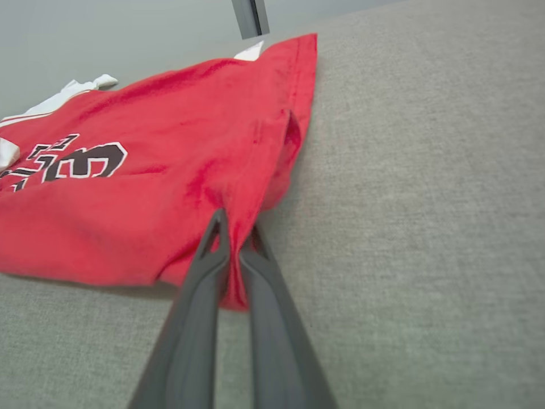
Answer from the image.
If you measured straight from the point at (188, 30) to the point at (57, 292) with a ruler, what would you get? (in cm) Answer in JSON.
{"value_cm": 63.8}
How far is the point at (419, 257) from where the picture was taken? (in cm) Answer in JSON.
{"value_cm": 12.6}
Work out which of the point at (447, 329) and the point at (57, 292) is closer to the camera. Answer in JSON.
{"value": "point at (447, 329)"}
